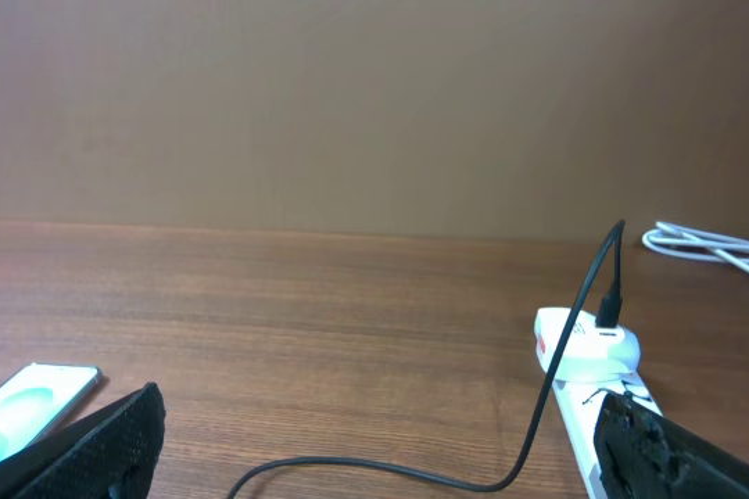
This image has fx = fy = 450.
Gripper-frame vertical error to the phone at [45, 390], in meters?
down 0.173 meters
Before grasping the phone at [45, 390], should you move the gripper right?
no
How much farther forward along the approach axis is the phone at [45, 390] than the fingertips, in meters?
around 0.195 meters
